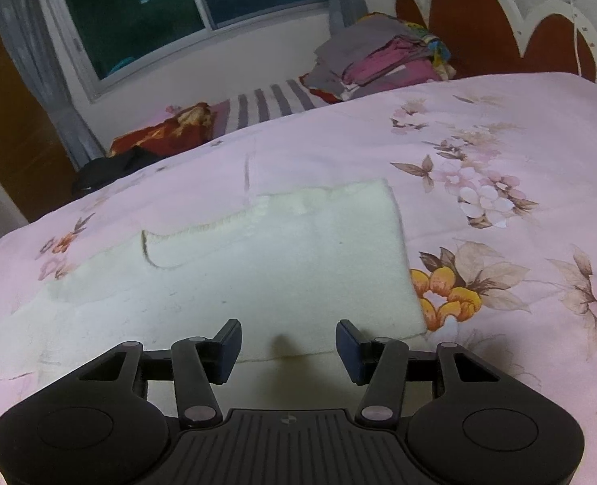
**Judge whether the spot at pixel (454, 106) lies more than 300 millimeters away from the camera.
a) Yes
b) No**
a)

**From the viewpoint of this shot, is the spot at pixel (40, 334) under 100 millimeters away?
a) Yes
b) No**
b)

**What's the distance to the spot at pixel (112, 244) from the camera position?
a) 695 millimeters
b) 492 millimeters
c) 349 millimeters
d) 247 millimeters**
c)

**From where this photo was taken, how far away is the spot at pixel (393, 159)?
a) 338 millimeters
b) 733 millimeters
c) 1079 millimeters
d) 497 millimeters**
a)

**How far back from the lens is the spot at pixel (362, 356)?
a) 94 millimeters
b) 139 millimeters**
a)

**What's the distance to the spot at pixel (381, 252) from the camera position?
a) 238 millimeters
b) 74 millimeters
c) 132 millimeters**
a)

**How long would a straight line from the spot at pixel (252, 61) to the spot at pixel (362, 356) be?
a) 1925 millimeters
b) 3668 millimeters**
a)

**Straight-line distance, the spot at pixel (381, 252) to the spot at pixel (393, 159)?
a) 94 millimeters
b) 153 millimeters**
b)

